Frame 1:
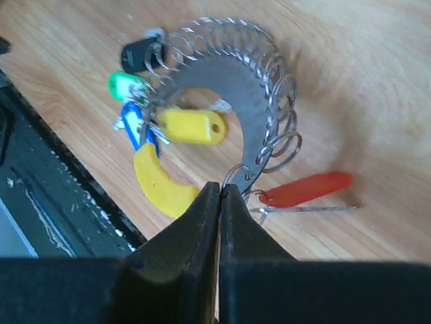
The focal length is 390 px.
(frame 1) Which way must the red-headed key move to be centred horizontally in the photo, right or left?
Left
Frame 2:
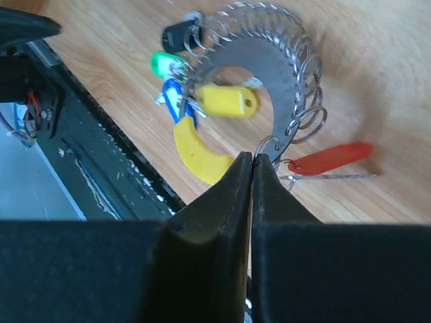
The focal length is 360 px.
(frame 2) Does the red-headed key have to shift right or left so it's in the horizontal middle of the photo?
Left
